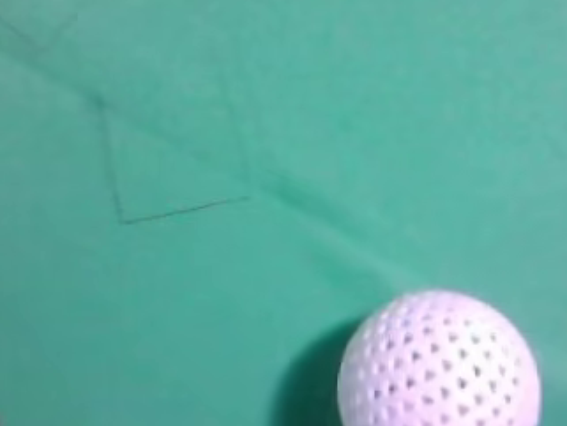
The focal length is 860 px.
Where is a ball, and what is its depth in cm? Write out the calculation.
Location: (440, 393)
Edges: (338, 393), (541, 393)
Apparent span = 541 − 338 = 203 px
Actual span ≈ 4.2 cm
Depth = focal length × actual span ÷ apparent span = 860 × 4.2 ÷ 203 = 17.8 cm
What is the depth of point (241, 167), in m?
0.212
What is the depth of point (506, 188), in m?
0.209
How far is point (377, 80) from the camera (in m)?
0.213
